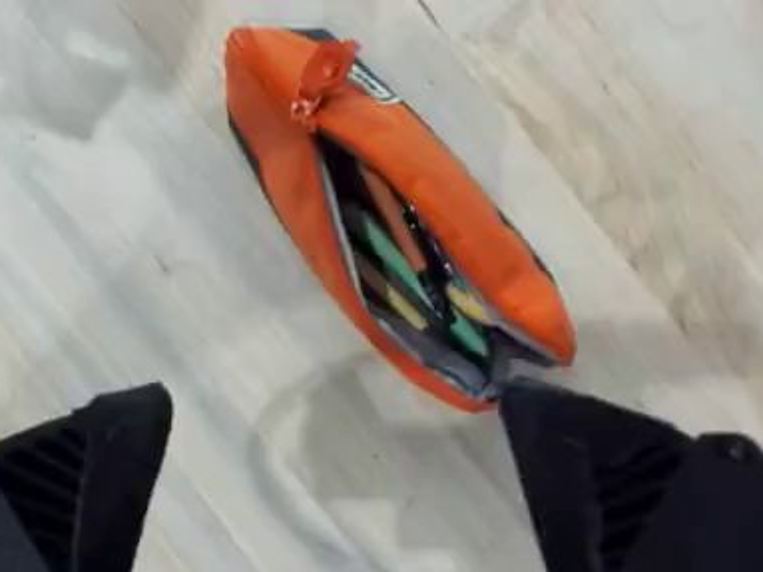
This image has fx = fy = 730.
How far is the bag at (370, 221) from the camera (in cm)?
36.9
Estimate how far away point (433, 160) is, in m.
0.341
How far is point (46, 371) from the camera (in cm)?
45.6
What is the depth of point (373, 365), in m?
0.427
